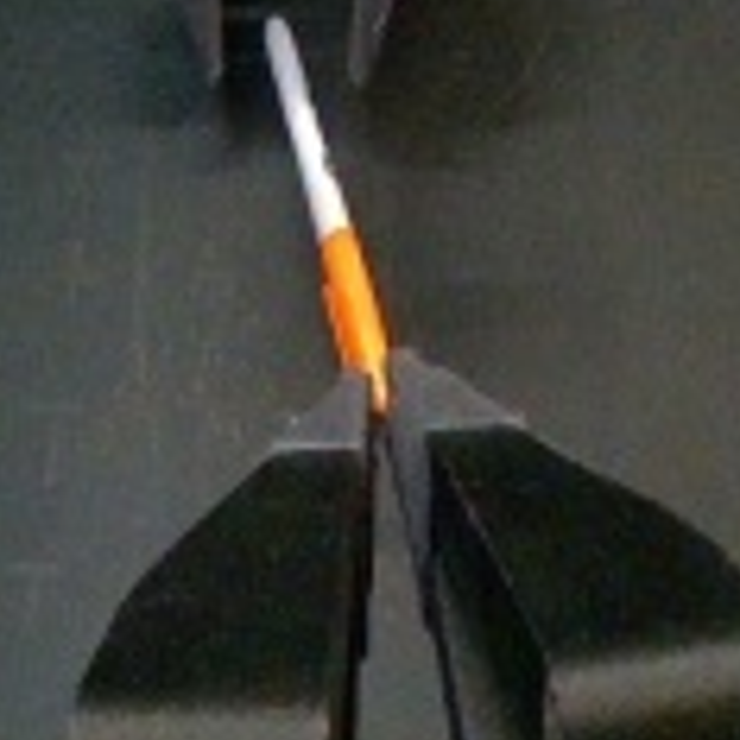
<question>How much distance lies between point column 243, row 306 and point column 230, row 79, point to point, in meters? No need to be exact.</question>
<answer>0.07 m.</answer>
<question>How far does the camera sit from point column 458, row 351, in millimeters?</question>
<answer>311 mm.</answer>
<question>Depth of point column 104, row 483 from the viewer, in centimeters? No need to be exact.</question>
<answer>29 cm.</answer>
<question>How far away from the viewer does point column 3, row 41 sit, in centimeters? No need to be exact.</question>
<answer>36 cm.</answer>
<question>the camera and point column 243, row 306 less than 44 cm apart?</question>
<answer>Yes.</answer>
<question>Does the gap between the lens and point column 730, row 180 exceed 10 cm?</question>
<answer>Yes.</answer>
